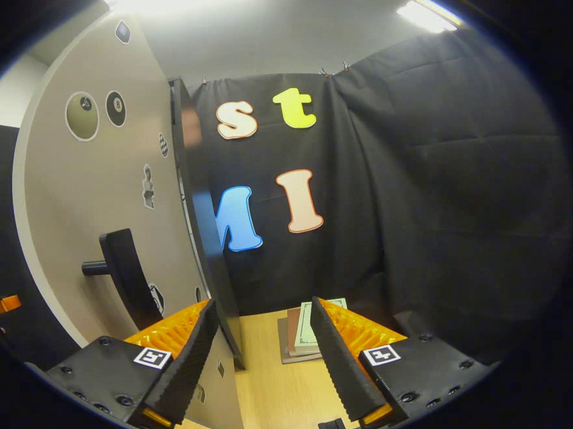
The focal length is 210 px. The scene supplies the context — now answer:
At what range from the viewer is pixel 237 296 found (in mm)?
825

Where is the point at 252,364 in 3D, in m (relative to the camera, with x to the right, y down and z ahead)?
(-0.084, 0.521, 0.467)

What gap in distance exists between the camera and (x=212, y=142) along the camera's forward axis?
78.2cm

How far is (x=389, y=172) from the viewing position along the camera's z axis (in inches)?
31.97

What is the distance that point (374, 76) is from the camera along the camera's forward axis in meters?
0.72

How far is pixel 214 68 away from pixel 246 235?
41.15 inches

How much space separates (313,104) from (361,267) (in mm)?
948

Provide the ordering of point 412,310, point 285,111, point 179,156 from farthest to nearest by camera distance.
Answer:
point 285,111, point 412,310, point 179,156

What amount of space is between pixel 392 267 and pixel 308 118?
89.0 centimetres

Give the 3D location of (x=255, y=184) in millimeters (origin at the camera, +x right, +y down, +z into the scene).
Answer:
(-126, -142, 845)

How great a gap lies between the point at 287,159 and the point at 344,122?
1.272ft

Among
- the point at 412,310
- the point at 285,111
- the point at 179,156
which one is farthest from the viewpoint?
the point at 285,111

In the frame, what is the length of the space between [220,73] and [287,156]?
677 mm

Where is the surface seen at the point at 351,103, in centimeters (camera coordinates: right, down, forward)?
(35.8, -65.2, 90.8)

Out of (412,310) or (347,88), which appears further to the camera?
(347,88)

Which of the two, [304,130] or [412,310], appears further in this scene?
[304,130]

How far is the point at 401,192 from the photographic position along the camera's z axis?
771 millimetres

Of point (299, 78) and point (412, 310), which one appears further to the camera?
point (299, 78)

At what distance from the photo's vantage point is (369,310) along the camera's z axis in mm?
871

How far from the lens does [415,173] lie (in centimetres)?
69.9

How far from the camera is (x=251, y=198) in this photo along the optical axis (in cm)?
83.8

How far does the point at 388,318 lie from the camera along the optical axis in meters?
0.81

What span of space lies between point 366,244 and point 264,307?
0.57m
